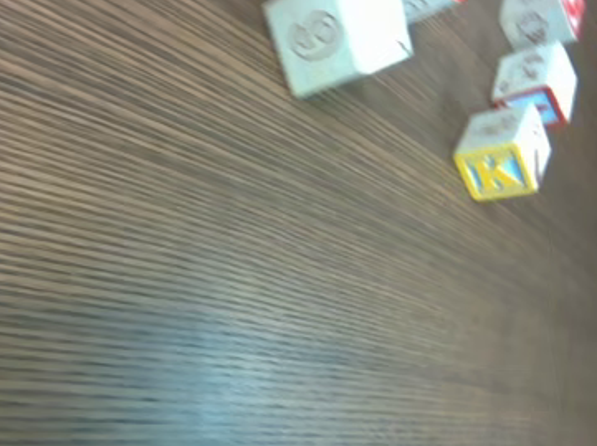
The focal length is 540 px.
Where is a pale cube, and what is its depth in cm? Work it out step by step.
Position in the image: (503, 151)
Edge pixels: (455, 161), (549, 145)
Size in pixels = √((549 − 455)² + (161 − 145)²) = 95 px
Physical size ≈ 4.3 cm
Distance = focal length × physical size / size in pixels = 540 × 4.3 / 95 = 24.4 cm
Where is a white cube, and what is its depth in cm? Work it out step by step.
Position in the image: (536, 80)
Edge pixels: (498, 73), (574, 89)
Size in pixels = √((574 − 498)² + (89 − 73)²) = 78 px
Physical size ≈ 3.8 cm
Distance = focal length × physical size / size in pixels = 540 × 3.8 / 78 = 26.3 cm
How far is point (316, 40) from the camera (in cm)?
16.1
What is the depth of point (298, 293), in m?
0.179
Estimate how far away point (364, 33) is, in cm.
15.5
